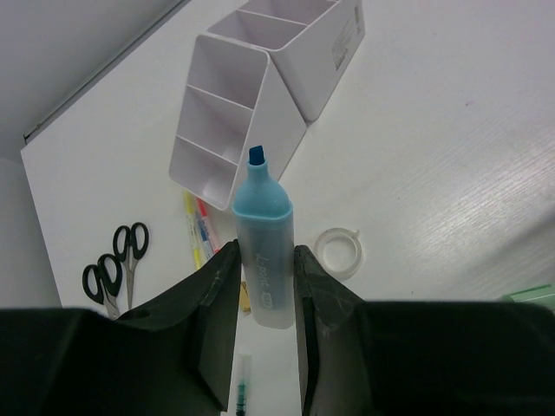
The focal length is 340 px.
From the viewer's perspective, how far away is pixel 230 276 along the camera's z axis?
0.112m

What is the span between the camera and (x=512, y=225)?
317 mm

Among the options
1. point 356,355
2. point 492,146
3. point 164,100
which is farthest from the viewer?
point 164,100

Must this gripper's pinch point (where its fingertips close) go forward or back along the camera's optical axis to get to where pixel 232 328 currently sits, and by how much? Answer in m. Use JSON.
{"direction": "back", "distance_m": 0.030}

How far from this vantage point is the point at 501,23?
36.6 cm

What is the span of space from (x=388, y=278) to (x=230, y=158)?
0.797 feet

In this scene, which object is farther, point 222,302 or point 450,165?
point 450,165

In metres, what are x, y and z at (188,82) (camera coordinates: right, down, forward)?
(-0.094, -0.133, 0.347)

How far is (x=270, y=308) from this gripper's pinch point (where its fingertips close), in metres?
0.030

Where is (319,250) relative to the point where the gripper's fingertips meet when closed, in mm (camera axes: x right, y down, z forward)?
(49, 25, 223)

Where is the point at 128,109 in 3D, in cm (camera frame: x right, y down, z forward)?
(-23.9, -16.2, 53.3)

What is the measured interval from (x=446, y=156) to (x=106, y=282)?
1.473 ft

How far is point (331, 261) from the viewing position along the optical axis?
0.367m

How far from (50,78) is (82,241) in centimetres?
33.6

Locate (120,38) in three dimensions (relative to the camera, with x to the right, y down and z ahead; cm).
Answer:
(-29.4, -32.0, 61.6)

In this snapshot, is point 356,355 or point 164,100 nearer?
point 356,355

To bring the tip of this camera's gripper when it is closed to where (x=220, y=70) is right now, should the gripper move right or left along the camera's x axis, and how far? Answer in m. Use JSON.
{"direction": "left", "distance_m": 0.058}

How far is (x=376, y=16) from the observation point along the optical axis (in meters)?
0.421

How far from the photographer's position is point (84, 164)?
537 millimetres

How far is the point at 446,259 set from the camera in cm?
32.9

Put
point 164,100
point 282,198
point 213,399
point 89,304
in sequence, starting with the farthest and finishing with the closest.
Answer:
1. point 164,100
2. point 89,304
3. point 282,198
4. point 213,399

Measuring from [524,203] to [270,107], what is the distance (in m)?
0.258

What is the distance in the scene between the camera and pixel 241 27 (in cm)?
36.3

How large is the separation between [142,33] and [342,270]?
0.535m

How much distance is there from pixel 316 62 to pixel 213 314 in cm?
32.4

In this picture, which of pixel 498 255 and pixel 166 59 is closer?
pixel 498 255

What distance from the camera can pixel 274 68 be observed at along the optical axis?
305 mm
